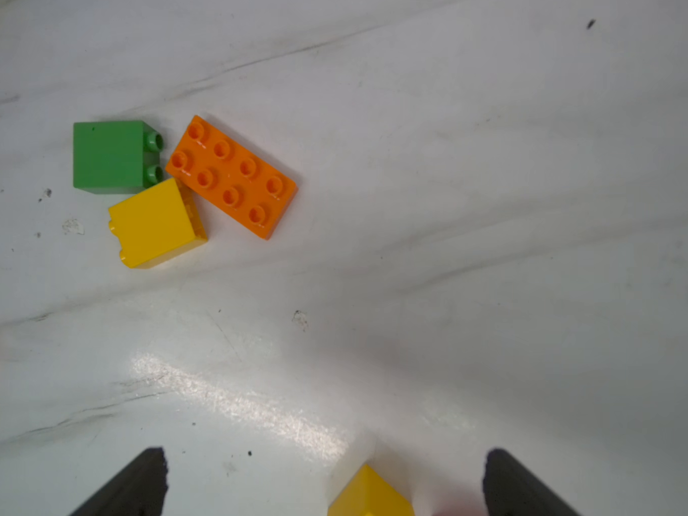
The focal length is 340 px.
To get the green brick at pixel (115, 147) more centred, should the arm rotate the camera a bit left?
Yes.
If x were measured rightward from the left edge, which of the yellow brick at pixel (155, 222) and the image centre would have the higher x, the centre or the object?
The centre.
